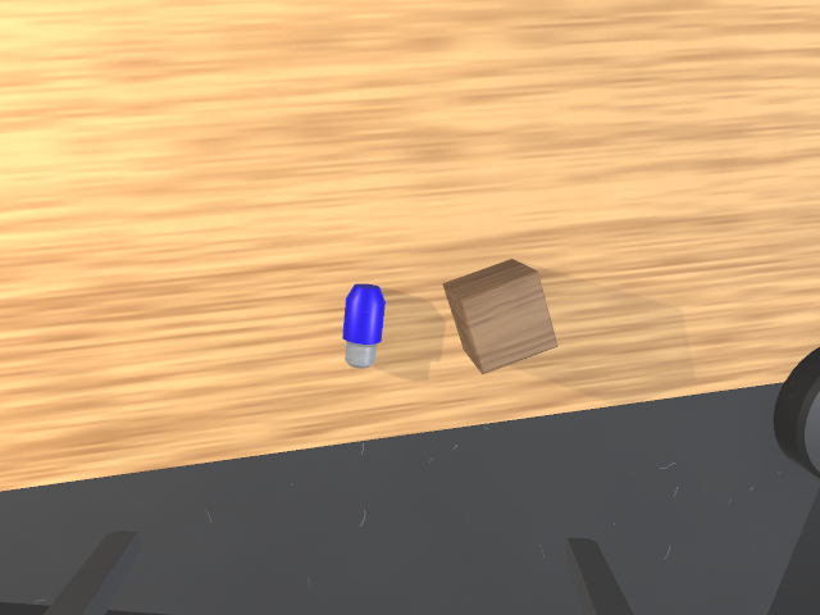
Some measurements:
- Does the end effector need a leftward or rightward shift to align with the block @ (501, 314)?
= right
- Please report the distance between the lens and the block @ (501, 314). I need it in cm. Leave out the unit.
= 26.4
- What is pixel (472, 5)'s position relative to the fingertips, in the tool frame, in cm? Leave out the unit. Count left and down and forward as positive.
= -4.1, -12.3, 20.8
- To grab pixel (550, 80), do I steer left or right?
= right
